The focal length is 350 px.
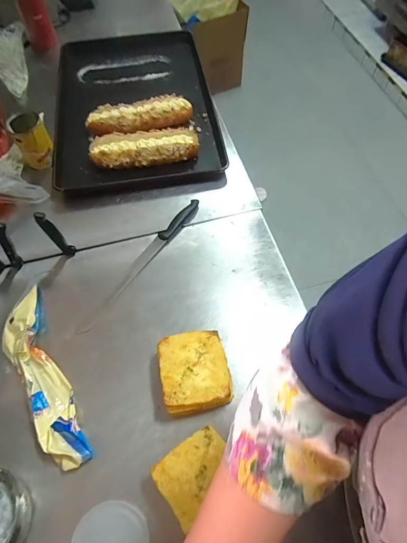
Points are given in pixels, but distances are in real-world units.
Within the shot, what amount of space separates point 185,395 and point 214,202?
18.38 inches

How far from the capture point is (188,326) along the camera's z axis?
0.692 metres

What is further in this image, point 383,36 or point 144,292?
point 383,36

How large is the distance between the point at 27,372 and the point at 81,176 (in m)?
0.471

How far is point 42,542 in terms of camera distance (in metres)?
0.553

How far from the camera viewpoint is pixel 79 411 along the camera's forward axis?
23.78 inches

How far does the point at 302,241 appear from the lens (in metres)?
1.876

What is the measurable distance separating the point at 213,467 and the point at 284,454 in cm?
28.3

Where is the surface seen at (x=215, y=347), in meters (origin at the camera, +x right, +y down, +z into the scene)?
(0.020, 0.128, 0.589)

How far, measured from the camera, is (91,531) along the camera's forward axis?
1.716 feet

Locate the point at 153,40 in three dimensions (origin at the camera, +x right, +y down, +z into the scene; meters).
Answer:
(-0.150, -0.696, 1.058)

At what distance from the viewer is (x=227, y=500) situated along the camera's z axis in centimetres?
32.8

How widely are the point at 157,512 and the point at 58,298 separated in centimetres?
40.9

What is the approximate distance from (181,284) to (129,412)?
26.5 cm

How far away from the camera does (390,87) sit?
1.847m

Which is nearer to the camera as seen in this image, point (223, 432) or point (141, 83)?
point (223, 432)

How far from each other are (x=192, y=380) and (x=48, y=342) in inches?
10.84

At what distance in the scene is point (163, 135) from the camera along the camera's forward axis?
33.82 inches

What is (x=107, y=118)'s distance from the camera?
88.2 centimetres

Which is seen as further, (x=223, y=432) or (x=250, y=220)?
(x=250, y=220)

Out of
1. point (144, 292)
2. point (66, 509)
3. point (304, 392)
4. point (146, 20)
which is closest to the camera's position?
point (304, 392)

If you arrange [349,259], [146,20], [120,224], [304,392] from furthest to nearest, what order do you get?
[349,259]
[146,20]
[120,224]
[304,392]

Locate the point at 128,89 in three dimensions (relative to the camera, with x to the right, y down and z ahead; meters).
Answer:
(-0.221, -0.536, 1.032)
